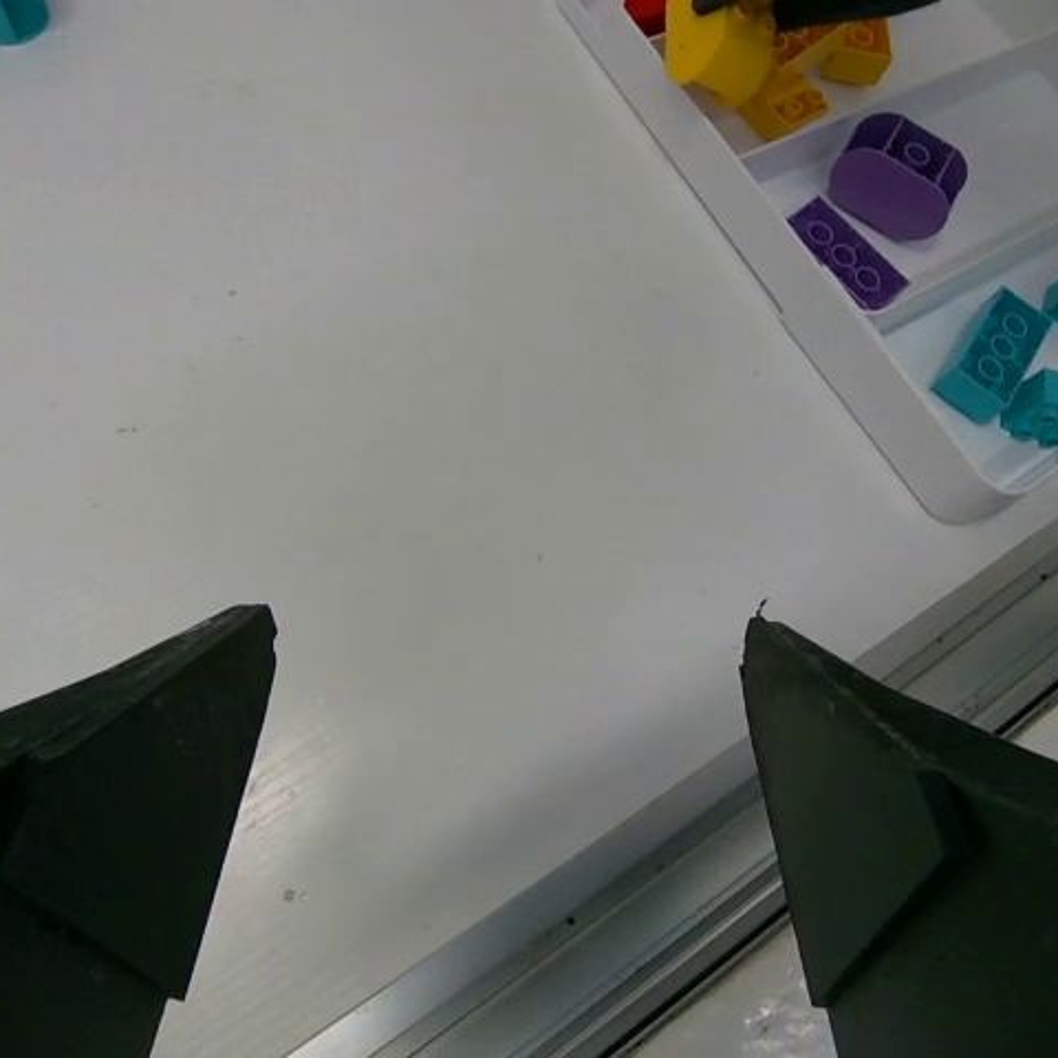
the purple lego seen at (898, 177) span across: 59 millimeters
